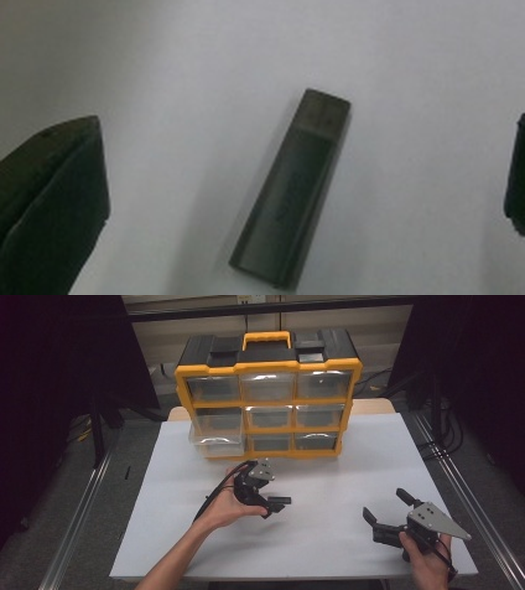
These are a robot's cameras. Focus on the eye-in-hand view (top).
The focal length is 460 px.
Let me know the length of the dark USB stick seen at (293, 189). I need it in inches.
2.4 inches

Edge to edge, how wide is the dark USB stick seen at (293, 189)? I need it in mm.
19 millimeters

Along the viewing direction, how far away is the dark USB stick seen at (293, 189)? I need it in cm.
13.9 centimeters

